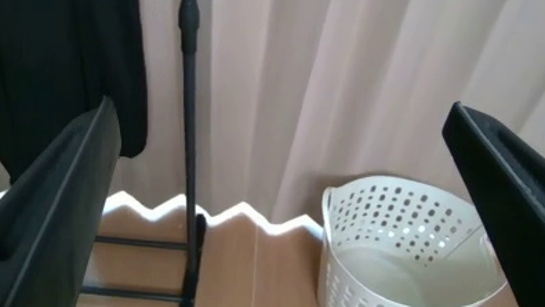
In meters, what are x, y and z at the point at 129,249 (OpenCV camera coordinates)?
(-0.430, 0.285, 1.307)

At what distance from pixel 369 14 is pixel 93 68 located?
58.1 centimetres

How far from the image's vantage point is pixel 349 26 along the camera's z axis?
0.957 metres

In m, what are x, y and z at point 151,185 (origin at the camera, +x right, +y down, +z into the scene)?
(-0.369, 0.097, 1.323)

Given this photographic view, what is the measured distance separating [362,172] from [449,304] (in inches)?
15.79

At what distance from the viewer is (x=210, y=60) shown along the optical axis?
97.1cm

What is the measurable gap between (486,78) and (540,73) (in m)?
0.122

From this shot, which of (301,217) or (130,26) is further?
(301,217)

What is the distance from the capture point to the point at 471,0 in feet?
3.031

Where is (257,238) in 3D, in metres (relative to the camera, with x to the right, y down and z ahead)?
(-0.051, 0.264, 1.397)

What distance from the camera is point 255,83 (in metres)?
1.079

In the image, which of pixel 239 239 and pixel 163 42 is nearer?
pixel 163 42

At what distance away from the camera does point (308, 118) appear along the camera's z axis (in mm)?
1121

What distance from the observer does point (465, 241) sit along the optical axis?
3.926 ft

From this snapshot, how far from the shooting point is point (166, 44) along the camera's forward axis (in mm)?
981

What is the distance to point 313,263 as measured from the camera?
1.355 m

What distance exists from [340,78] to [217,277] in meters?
0.663

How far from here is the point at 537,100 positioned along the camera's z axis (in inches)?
43.53

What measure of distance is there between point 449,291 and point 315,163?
18.83 inches

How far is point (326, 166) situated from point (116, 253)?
2.177 feet

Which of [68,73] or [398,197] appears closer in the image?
[68,73]
